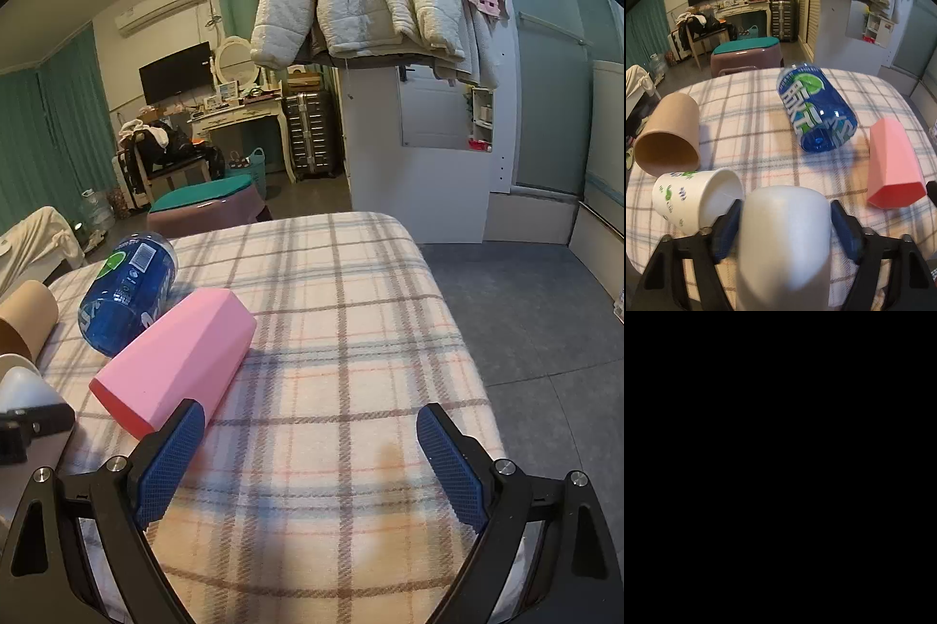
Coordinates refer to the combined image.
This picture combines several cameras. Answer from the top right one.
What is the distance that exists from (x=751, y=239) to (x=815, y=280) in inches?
1.90

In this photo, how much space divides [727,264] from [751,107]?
21.2cm

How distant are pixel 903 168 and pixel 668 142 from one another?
0.287 metres

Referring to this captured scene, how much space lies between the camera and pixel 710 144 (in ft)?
0.611

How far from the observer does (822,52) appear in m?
0.888

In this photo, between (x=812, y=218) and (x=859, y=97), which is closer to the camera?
(x=812, y=218)

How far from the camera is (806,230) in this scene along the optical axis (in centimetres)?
8.1

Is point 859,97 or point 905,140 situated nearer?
point 905,140

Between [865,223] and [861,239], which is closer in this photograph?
[861,239]

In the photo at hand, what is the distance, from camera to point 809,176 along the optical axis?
16.0 centimetres

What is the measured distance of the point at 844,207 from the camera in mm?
140

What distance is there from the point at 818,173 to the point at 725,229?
0.117 meters

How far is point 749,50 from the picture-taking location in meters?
0.483

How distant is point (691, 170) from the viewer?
6.27 inches

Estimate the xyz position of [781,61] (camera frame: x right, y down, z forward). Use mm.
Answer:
(-4, -439, 587)

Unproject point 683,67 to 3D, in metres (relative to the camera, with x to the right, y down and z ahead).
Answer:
(-1.495, -1.354, 1.568)

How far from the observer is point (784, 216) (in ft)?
0.284

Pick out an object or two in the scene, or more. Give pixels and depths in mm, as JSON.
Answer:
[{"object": "printed paper cup", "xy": [696, 198], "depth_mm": 83}, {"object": "plaid tablecloth", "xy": [753, 134], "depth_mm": 192}, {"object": "frosted white cup", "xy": [783, 241], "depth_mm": 75}, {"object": "tan cup", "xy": [668, 141], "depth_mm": 172}]
